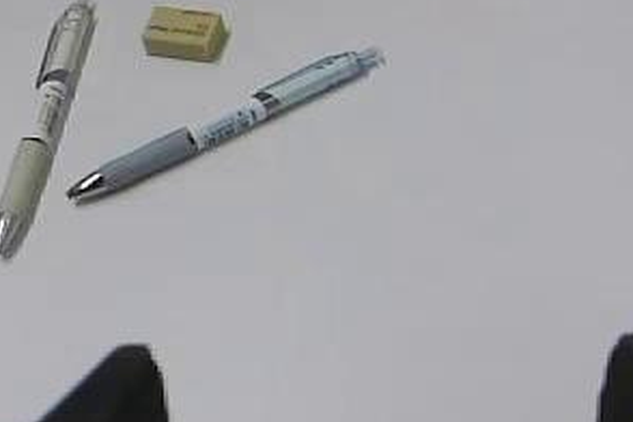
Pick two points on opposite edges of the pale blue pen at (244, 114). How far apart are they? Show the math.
Physical size ≈ 14.3 cm
Endpoints: (71, 198), (378, 50)
Size in pixels = √((378 − 71)² + (198 − 50)²) = 341 px
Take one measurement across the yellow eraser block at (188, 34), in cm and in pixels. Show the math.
Physical size ≈ 3.5 cm
Endpoints: (145, 29), (226, 39)
Size in pixels = √((226 − 145)² + (39 − 29)²) = 82 px
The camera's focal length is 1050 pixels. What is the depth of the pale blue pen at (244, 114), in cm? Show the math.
Depth = focal length × physical size ÷ size in pixels = 1050 × 14.3 ÷ 341 = 44.0 cm
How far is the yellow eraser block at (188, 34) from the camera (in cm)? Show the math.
Depth = focal length × physical size ÷ size in pixels = 1050 × 3.5 ÷ 82 = 44.8 cm
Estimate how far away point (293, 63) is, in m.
0.464
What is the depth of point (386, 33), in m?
0.473
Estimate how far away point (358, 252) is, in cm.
40.1
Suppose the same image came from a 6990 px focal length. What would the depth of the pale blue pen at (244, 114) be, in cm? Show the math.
Depth = focal length × physical size ÷ size in pixels = 6990 × 14.3 ÷ 341 = 293.1 cm
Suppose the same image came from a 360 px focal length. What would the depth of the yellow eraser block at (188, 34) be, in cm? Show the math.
Depth = focal length × physical size ÷ size in pixels = 360 × 3.5 ÷ 82 = 15.4 cm
